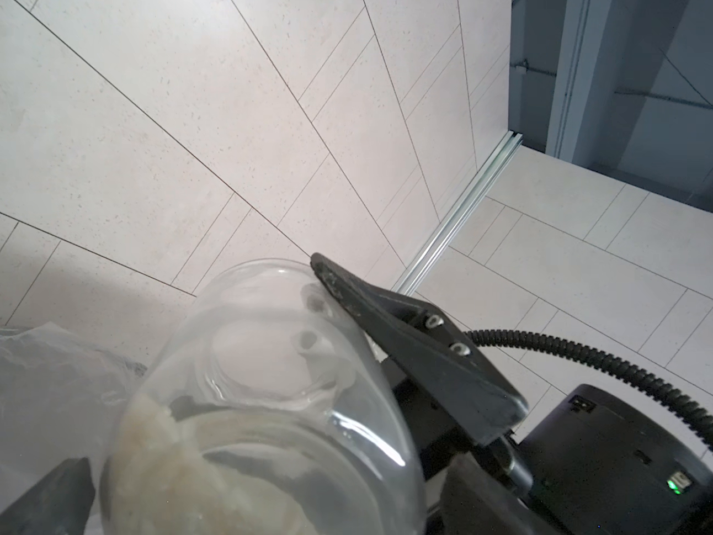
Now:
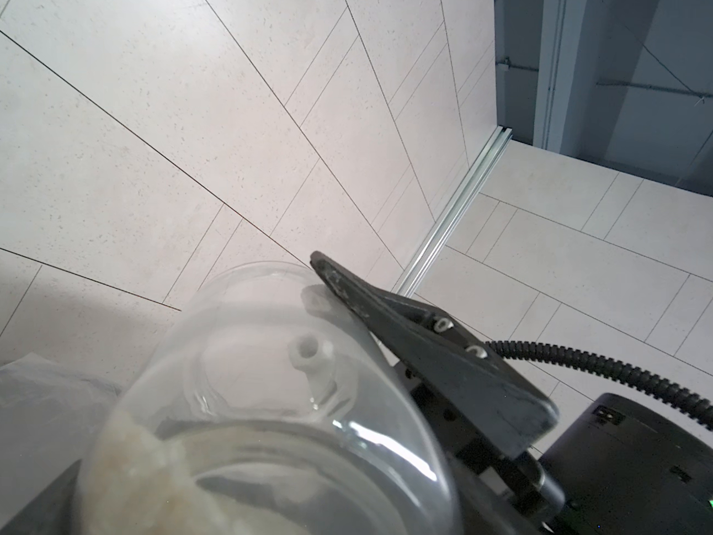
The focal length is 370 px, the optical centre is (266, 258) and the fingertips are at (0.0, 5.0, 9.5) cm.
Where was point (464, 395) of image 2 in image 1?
[443, 389]
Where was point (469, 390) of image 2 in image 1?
[447, 385]
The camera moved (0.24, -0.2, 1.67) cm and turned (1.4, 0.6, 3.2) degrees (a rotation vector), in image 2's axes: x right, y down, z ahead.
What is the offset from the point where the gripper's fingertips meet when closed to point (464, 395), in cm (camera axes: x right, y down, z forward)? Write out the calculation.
Match in image 1: (443, 389)
Lens distortion: small
With the camera's turn undone = (443, 389) rotated by (-1.4, -0.6, -3.2) degrees = (447, 389)
Parallax in x = 447 - 464 = -17 px
Pixels from centre = 447 - 266 = 181 px
Depth = (focal length · move right - pixels from centre · move ahead) / parallax = (370 · 0.24 - 181 · 1.67) / (-17) = (88.8 - 302.27) / (-17) = -213.47 / (-17) = 12.6 cm
Right of the camera ≈ 6.8 cm
Down from the camera ≈ 4.3 cm
Offset = (right, down, depth) - fingertips = (6.8, 4.3, 12.6) - (0.0, 5.0, 9.5) = (6.8, -0.7, 3.1) cm
Would closing now pinch that exact spot? no
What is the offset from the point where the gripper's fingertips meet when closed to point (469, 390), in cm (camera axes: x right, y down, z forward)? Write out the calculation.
Match in image 1: (447, 385)
Lens distortion: small
With the camera's turn undone = (447, 385) rotated by (-1.4, -0.6, -3.2) degrees = (451, 384)
Parallax in x = 451 - 469 = -18 px
Pixels from centre = 451 - 266 = 185 px
Depth = (focal length · move right - pixels from centre · move ahead) / parallax = (370 · 0.24 - 185 · 1.67) / (-18) = (88.8 - 308.95) / (-18) = -220.15 / (-18) = 12.2 cm
Right of the camera ≈ 6.7 cm
Down from the camera ≈ 4.1 cm
Offset = (right, down, depth) - fingertips = (6.7, 4.1, 12.2) - (0.0, 5.0, 9.5) = (6.7, -0.9, 2.7) cm
Would closing now pinch that exact spot? no
